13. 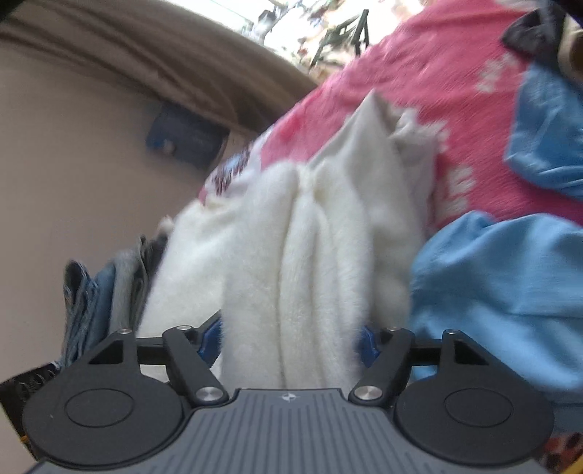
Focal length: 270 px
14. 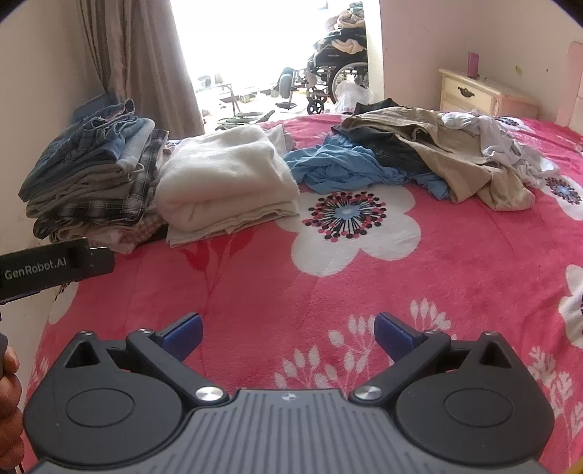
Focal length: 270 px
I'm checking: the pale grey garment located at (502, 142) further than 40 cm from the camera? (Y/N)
Y
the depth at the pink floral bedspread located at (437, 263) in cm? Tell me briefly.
Looks like 33.5 cm.
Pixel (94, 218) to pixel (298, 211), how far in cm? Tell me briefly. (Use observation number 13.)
Best guess: 121.9 cm.
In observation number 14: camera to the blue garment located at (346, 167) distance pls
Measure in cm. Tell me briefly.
Somewhere near 47.5 cm.
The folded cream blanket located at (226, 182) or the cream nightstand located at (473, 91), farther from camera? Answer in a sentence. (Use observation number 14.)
The cream nightstand is the farther one.
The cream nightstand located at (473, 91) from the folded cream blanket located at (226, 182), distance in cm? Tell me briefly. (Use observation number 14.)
roughly 145.4 cm
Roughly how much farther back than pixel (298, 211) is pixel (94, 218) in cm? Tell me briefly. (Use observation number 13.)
By about 84.8 cm.
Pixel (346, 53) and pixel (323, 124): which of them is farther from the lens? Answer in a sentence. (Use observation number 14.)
Pixel (346, 53) lies farther out.
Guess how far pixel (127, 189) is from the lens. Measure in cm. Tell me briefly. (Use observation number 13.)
Looks like 112.8 cm.
